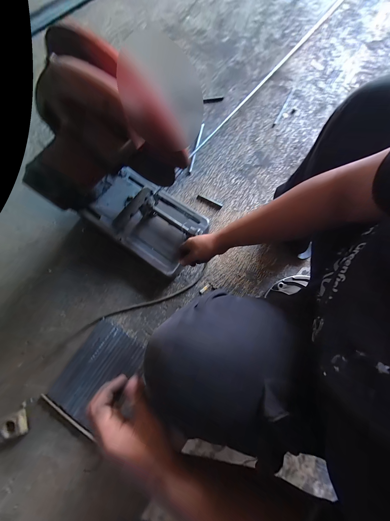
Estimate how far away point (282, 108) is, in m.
0.843
